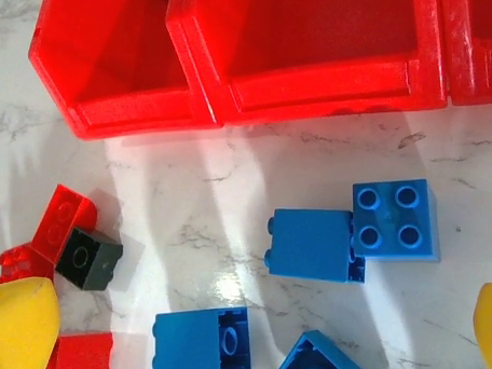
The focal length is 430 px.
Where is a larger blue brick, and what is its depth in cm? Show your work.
Position in the image: (203, 345)
Endpoints: (155, 348), (248, 342)
Size in the image = sqrt((248 - 155)**2 + (348 - 342)**2) = 93 px
True size ~ 4.8 cm
Depth = focal length * true size / size in the image = 430 * 4.8 / 93 = 22.2 cm
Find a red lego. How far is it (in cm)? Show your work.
Position in the image: (71, 210)
Endpoints: (49, 261), (81, 195)
Size in the image = sqrt((81 - 49)**2 + (261 - 195)**2) = 73 px
True size ~ 4.8 cm
Depth = focal length * true size / size in the image = 430 * 4.8 / 73 = 28.3 cm
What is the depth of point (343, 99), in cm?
20.9
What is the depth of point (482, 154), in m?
0.204
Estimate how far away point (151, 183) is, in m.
0.293
